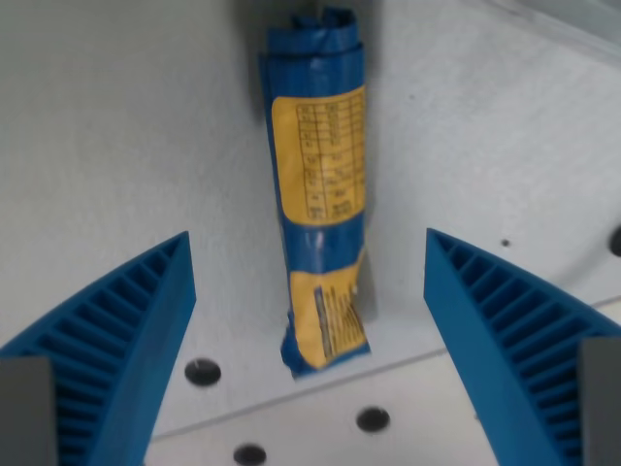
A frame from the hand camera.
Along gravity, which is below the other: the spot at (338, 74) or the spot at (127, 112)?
the spot at (127, 112)

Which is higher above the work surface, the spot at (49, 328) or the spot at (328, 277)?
the spot at (49, 328)

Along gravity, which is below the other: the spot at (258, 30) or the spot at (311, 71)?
the spot at (258, 30)

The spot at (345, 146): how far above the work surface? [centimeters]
3.1 cm

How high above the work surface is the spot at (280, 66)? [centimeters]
2.6 cm

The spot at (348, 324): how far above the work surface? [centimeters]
2.8 cm

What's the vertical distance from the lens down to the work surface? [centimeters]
23.4 cm

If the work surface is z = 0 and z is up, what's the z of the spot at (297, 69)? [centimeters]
3.0 cm

